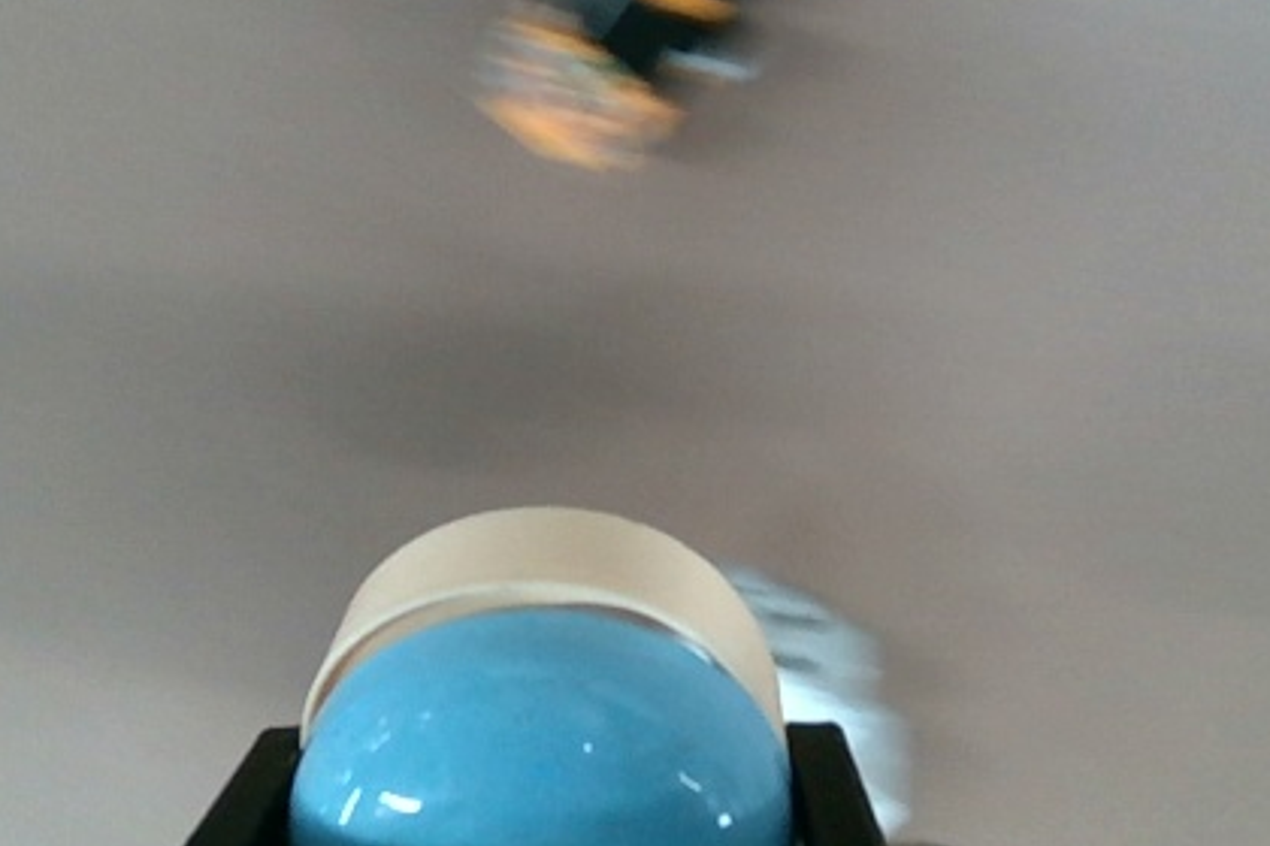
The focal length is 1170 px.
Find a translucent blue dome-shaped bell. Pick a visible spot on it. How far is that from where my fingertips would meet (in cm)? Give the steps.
Where the fingertips would meet: pixel (549, 771), depth ≈ 16.4 cm
Translucent blue dome-shaped bell: pixel (542, 832), depth ≈ 11.6 cm
Forward = object depth - fingertip depth = 11.6 - 16.4 = -4.8 cm
Right of the fingertips ≈ 0.2 cm
Down from the fingertips ≈ -1.1 cm
Distance = √(forward² + right² + down²) = √((-4.8)² + 0.2² + (-1.1)²) = 4.9 cm
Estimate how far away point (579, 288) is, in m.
0.297
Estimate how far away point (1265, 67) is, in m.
0.243
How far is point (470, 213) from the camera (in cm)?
29.5
